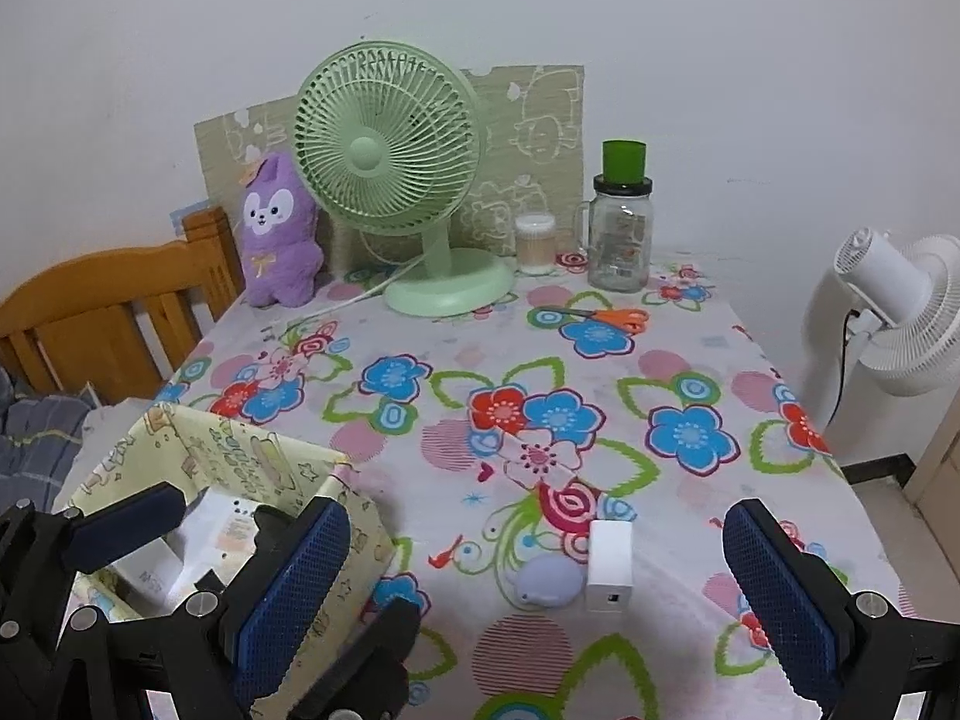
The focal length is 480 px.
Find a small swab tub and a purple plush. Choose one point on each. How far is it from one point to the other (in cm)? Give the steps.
Small swab tub: pixel (536, 243), depth ≈ 62.1 cm
Purple plush: pixel (280, 235), depth ≈ 56.1 cm
Gap in the image plane ≈ 34.5 cm
Depth gap = 62.1 - 56.1 = 6.0 cm
Straight-line distance = √(gap in the image plane² + depth gap²) = √(34.5² + 6.0²) = 35.0 cm
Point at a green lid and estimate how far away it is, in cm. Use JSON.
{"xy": [624, 162], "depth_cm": 50.6}
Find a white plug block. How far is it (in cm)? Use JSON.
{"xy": [609, 564], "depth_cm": 25.4}
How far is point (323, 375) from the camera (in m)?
0.472
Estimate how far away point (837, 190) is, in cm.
65.2
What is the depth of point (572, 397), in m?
0.431
